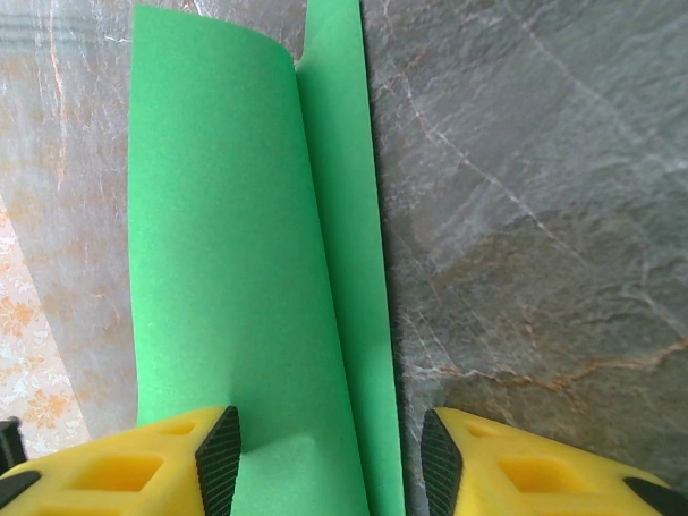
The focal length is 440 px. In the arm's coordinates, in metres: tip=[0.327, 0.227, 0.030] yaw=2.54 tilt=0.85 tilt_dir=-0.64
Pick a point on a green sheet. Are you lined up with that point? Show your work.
Green sheet: pixel (255, 299)
Going straight down, the gripper lands at: (331, 426)
Error right in the picture ≈ -0.013 m
Error up in the picture ≈ 0.028 m
Picture right, in the arm's axes = (cos(yaw), sin(yaw)) = (cos(2.54), sin(2.54)) = (-0.824, 0.566)
Picture up, in the arm's axes = (-sin(yaw), cos(yaw)) = (-0.566, -0.824)
Move = error right × picture right + error up × picture up = -0.013 × (-0.824, 0.566) + 0.028 × (-0.566, -0.824) = (-0.005, -0.030) m
New position = tip + move = (0.327, 0.227) + (-0.005, -0.030) = (0.322, 0.197) m
Length of the move = √((-0.005)² + (-0.030)²) = 0.030 m
Lined up (within 0.02 m)? 0.030 ≥ 0.02, so no
